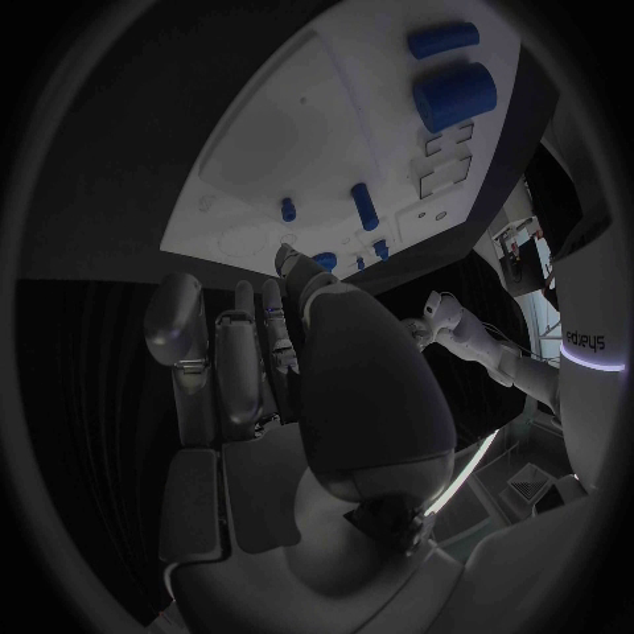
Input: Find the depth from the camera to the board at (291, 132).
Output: 9.2 cm
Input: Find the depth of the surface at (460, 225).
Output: 30.5 cm
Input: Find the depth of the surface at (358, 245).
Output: 29.7 cm
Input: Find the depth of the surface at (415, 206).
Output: 21.6 cm
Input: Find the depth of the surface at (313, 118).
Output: 8.7 cm
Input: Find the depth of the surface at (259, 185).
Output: 12.5 cm
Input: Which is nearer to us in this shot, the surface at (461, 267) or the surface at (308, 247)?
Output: the surface at (308, 247)
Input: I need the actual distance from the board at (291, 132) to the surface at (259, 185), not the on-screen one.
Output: 4.5 cm
